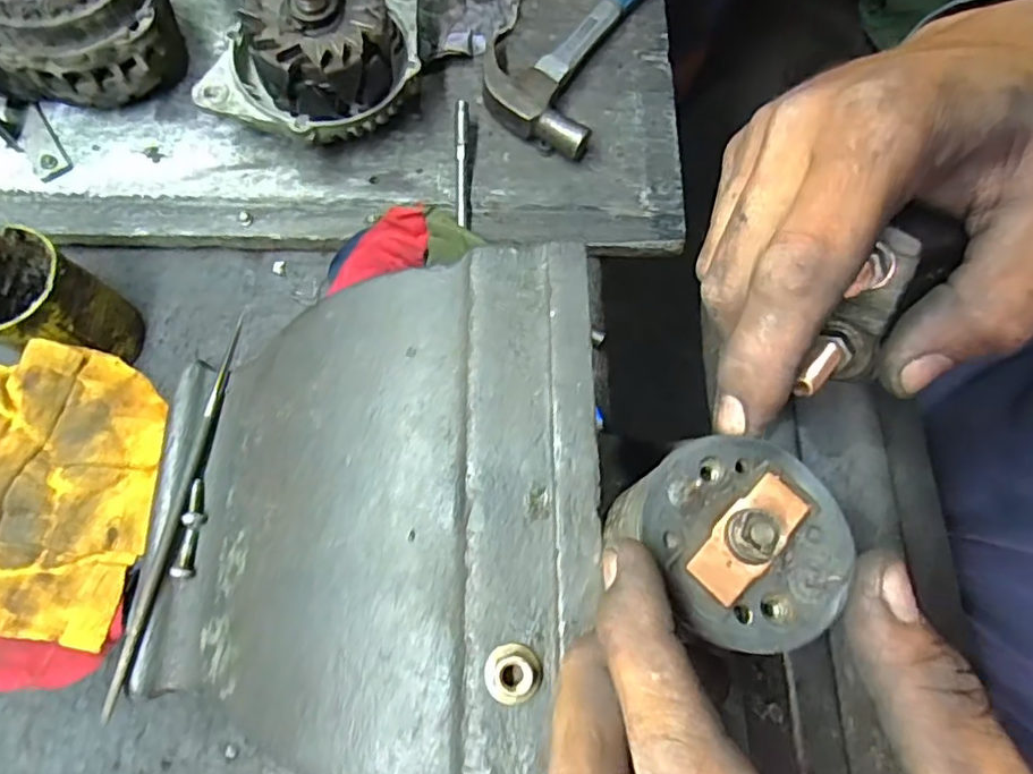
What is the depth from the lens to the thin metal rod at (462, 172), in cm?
53.2
